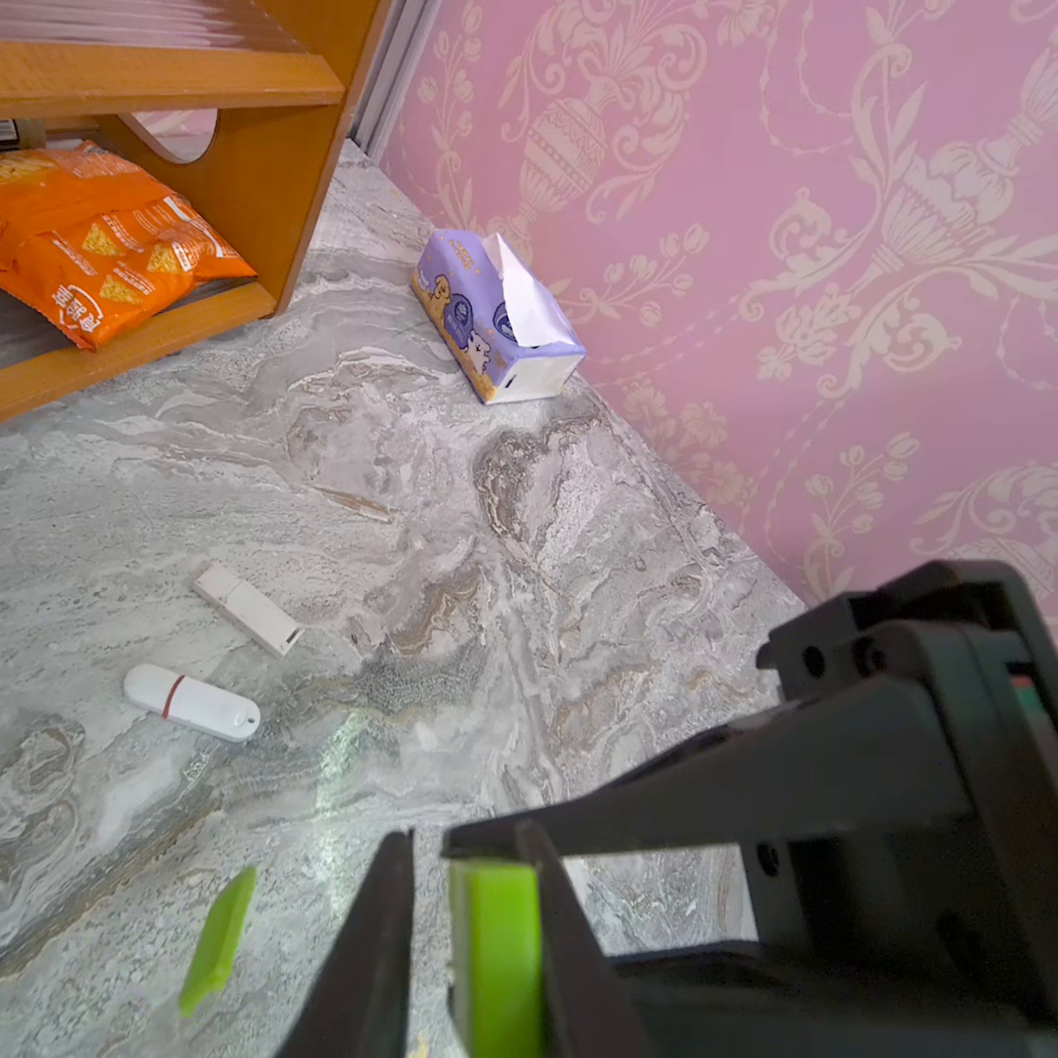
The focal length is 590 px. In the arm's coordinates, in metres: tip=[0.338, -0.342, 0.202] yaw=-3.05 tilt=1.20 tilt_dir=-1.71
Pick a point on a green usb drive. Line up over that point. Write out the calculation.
Green usb drive: pixel (494, 950)
Spot straight below the gripper: (230, 948)
Gap right in the picture: about -0.009 m, ignoring height (the point only appears right of the landing spot because of the viewpoint)
Gap up in the picture: about -0.013 m
Picture right, in the arm's axes = (cos(yaw), sin(yaw)) = (cos(-3.05), sin(-3.05)) = (-0.996, -0.091)
Picture up, in the arm's axes = (-sin(yaw), cos(yaw)) = (0.091, -0.996)
Move = gap right * picture right + gap up * picture up = -0.009 * (-0.996, -0.091) + (-0.013) * (0.091, -0.996) = (0.008, 0.014) m
New position = tip + move = (0.338, -0.342) + (0.008, 0.014) = (0.346, -0.328) m
Length of the move = sqrt(0.008^2 + 0.014^2) = 0.016 m
Lined up to begin with (within 0.02 m)? 0.016 < 0.02, so yes
